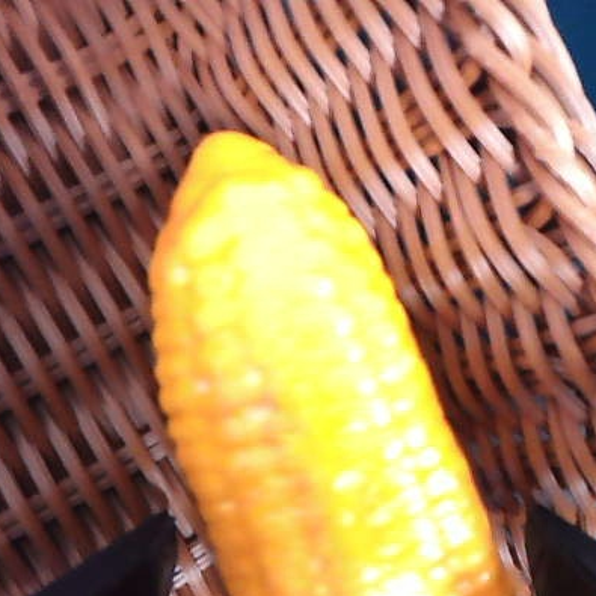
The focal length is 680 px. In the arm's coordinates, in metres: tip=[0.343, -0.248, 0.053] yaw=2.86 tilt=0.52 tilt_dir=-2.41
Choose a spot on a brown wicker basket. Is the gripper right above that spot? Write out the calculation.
Brown wicker basket: at (539, 272)
Where the gripper would land: (359, 527)
Gap right in the picture ~ 0.023 m
Gap up in the picture ~ 0.043 m
Picture right, in the arm's axes = (cos(yaw), sin(yaw)) = (cos(2.86), sin(2.86)) = (-0.961, 0.278)
Picture up, in the arm's axes = (-sin(yaw), cos(yaw)) = (-0.278, -0.961)
Move = gap right * picture right + gap up * picture up = 0.023 * (-0.961, 0.278) + 0.043 * (-0.278, -0.961) = (-0.034, -0.035) m
New position = tip + move = (0.343, -0.248) + (-0.034, -0.035) = (0.309, -0.283) m
Distance to move = sqrt((-0.034)**2 + (-0.035)**2) = 0.049 m
Lined up (within 0.02 m)? 0.049 >= 0.02, so no
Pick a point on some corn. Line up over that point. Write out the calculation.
Corn: at (329, 483)
Where the gripper would land: (359, 527)
Gap right in the picture ~ -0.011 m
Gap up in the picture ~ 0.010 m
Picture right, in the arm's axes = (cos(yaw), sin(yaw)) = (cos(2.86), sin(2.86)) = (-0.961, 0.278)
Picture up, in the arm's axes = (-sin(yaw), cos(yaw)) = (-0.278, -0.961)
Move = gap right * picture right + gap up * picture up = -0.011 * (-0.961, 0.278) + 0.010 * (-0.278, -0.961) = (0.008, -0.013) m
New position = tip + move = (0.343, -0.248) + (0.008, -0.013) = (0.351, -0.261) m
Distance to move = sqrt(0.008**2 + (-0.013)**2) = 0.015 m
Already lined up (within 0.02 m)? 0.015 < 0.02, so yes
